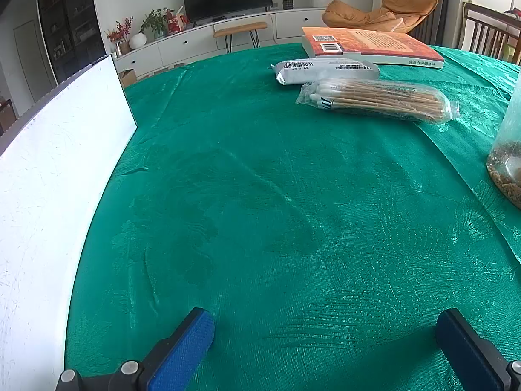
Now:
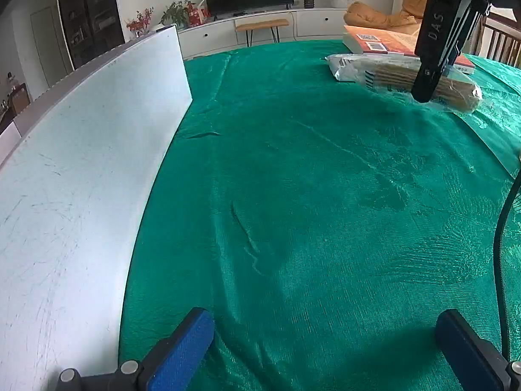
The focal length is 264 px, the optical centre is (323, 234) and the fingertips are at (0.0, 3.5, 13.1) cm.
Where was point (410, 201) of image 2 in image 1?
[325, 242]
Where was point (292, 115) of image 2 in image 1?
[219, 140]
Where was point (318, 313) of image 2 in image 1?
[207, 377]
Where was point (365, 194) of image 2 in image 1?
[272, 236]
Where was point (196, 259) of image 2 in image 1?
[113, 313]
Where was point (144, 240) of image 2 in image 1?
[78, 288]
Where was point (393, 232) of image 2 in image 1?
[297, 284]
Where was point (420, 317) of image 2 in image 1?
[317, 387]
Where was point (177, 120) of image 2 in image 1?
[118, 154]
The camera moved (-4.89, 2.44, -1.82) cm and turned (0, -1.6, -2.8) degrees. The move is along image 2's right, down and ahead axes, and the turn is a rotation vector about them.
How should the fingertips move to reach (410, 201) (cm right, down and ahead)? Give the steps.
In image 1: (325, 242)
Lens distortion: small
Without the rotation = (325, 242) rotated by (0, 1.6, 2.8) degrees = (332, 242)
Disparity in x = 332 - 410 = -78 px
Pixels from centre = 332 - 323 = 9 px
Depth = (focal length · move right - pixels from centre · move ahead) / disparity = (264 · (-4.89) - 9 · (-1.82)) / (-78) = (-1290.96 - (-16.38)) / (-78) = -1274.58 / (-78) = 16.3 cm
Right of the camera ≈ 5.6 cm
Down from the camera ≈ -2.1 cm
From the fingertips = (right, down, depth) - fingertips = (5.6, -2.1, 16.3) - (0.0, 3.5, 13.1) = (5.6, -5.6, 3.2) cm
Is that point where the fingertips would close? no
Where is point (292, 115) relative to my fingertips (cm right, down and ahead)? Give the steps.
In image 1: (219, 140)
Lens distortion: too large to triangulate
Depth ≈ 21.6 cm
Right of the camera ≈ -2.8 cm
Down from the camera ≈ -10.6 cm
From the fingertips = (right, down, depth) - fingertips = (-2.8, -10.6, 21.6) - (0.0, 3.5, 13.1) = (-2.8, -14.1, 8.5) cm
Is that point where the fingertips would close? no
